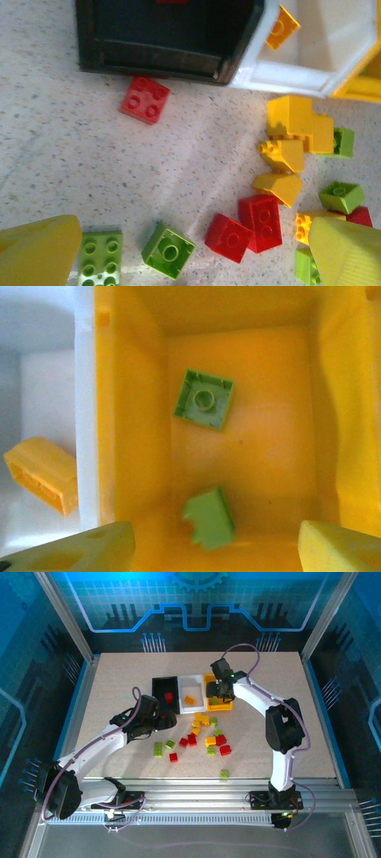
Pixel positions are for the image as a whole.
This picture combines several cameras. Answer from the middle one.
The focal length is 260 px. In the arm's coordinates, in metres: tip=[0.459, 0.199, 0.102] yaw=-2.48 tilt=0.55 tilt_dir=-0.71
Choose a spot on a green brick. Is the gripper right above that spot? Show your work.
Green brick: at (209, 518)
Spot straight below the gripper: (227, 506)
Offset right in the picture ≈ -0.011 m
Offset up in the picture ≈ -0.007 m
Picture right, in the arm's axes = (cos(yaw), sin(yaw)) = (cos(-2.48), sin(-2.48)) = (-0.789, -0.614)
Picture up, in the arm's axes = (-sin(yaw), cos(yaw)) = (0.614, -0.789)
Move = offset right · picture right + offset up · picture up = -0.011 · (-0.789, -0.614) + (-0.007) · (0.614, -0.789) = (0.004, 0.012) m
Target = tip + move = (0.459, 0.199) + (0.004, 0.012) = (0.463, 0.211) m
Length of the move = √(0.004² + 0.012²) = 0.013 m
Lined up (within 0.02 m)? 0.013 < 0.02, so yes
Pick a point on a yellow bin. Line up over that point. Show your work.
Yellow bin: at (356, 409)
Spot straight below the gripper: (227, 506)
Offset right in the picture ≈ 0.059 m
Offset up in the picture ≈ 0.048 m
Picture right, in the arm's axes = (cos(yaw), sin(yaw)) = (cos(-2.48), sin(-2.48)) = (-0.789, -0.614)
Picture up, in the arm's axes = (-sin(yaw), cos(yaw)) = (0.614, -0.789)
Move = offset right · picture right + offset up · picture up = 0.059 · (-0.789, -0.614) + 0.048 · (0.614, -0.789) = (-0.017, -0.074) m
Target = tip + move = (0.459, 0.199) + (-0.017, -0.074) = (0.442, 0.125) m
Length of the move = √((-0.017)² + (-0.074)²) = 0.076 m
Lined up before the move (within 0.02 m)? 0.076 ≥ 0.02, so no
